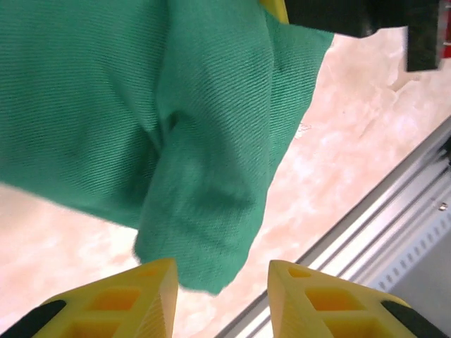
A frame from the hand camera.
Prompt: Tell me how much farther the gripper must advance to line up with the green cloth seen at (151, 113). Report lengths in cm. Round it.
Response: 6

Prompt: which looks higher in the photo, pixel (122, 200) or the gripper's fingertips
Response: Pixel (122, 200)

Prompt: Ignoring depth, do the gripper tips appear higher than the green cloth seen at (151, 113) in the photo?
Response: Nope

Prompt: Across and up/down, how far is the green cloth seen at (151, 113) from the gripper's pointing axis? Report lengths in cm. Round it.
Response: left by 3, then up by 4

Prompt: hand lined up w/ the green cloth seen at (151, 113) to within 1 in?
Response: Nope

